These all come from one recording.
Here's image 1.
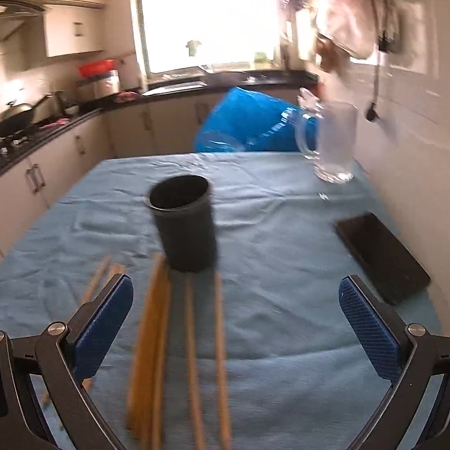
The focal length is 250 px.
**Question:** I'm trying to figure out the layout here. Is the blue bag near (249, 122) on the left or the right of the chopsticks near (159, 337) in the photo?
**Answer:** right

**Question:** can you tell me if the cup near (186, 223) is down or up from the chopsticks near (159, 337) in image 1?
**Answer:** up

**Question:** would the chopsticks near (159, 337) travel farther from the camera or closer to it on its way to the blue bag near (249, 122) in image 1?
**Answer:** farther

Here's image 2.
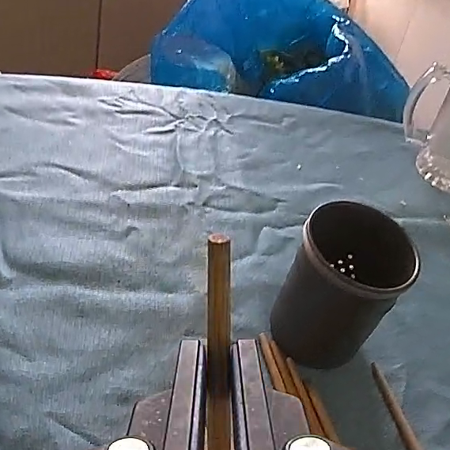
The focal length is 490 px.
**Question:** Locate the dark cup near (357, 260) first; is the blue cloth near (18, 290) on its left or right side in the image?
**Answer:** left

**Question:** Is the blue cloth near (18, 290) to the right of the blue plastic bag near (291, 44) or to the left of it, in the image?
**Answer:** left

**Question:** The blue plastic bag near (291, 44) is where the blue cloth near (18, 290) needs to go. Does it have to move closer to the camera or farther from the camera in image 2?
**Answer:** farther

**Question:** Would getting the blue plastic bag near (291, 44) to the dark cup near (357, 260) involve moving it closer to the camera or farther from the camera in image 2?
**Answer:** closer

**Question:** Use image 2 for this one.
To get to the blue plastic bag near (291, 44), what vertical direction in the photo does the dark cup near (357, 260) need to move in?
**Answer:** up

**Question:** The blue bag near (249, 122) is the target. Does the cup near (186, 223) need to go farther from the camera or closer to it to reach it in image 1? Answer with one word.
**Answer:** farther

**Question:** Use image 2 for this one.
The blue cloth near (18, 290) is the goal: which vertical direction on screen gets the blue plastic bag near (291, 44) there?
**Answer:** down

